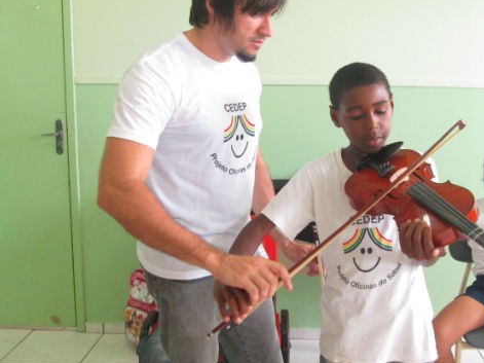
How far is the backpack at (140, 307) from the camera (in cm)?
254.5
